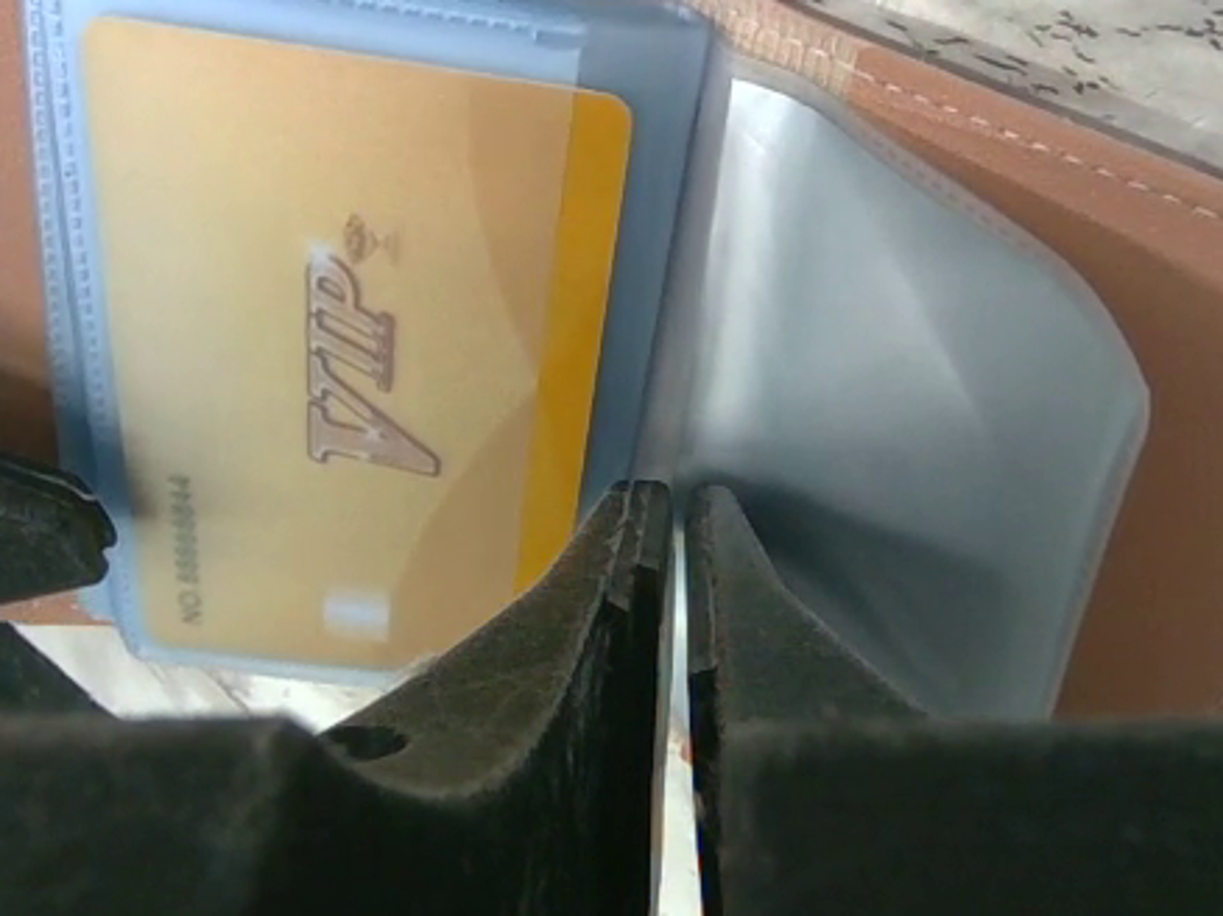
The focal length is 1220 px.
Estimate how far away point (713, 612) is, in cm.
10.1
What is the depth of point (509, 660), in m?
0.090
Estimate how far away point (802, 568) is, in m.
0.137
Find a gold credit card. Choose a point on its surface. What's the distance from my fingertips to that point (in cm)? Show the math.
Where the fingertips would meet: at (678, 514), depth ~ 14.9 cm
Gold credit card: at (356, 205), depth ~ 12.8 cm
Ahead = object depth - fingertip depth = 12.8 - 14.9 = -2.1 cm
Right of the fingertips ~ -3.3 cm
Down from the fingertips ~ -3.5 cm
Straight-line distance = sqrt(ahead**2 + right**2 + down**2) = sqrt((-2.1)**2 + (-3.3)**2 + (-3.5)**2) = 5.2 cm
